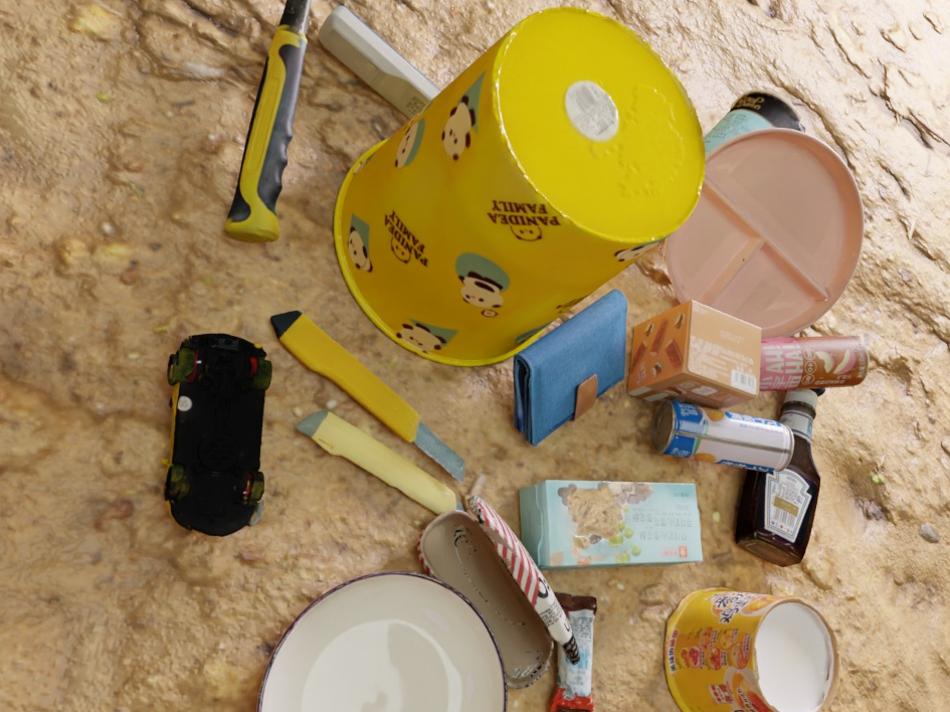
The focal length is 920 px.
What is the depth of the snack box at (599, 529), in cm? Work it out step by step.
Opposite edges: (519, 523), (700, 523)
Actual size across the view ≈ 16.5 cm
Apparent size = 700 - 519 = 181 px
Distance = focal length * actual size / apparent size = 920 * 16.5 / 181 = 83.9 cm
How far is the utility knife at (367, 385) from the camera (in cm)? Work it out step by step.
Opposite edges: (272, 315), (464, 476)
Actual size across the view ≈ 20.7 cm
Apparent size = sqrt((464 - 272)^2 + (476 - 315)^2) = 251 px
Distance = focal length * actual size / apparent size = 920 * 20.7 / 251 = 75.9 cm
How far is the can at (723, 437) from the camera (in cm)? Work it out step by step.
Opposite edges: (653, 424), (793, 452)
Actual size across the view ≈ 14.3 cm
Apparent size = sqrt((793 - 653)^2 + (452 - 424)^2) = 143 px
Distance = focal length * actual size / apparent size = 920 * 14.3 / 143 = 92.0 cm
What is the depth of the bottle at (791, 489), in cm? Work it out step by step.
Opposite edges: (805, 389), (765, 561)
Actual size across the view ≈ 18.9 cm
Apparent size = sqrt((805 - 765)^2 + (561 - 389)^2) = 177 px
Distance = focal length * actual size / apparent size = 920 * 18.9 / 177 = 98.2 cm
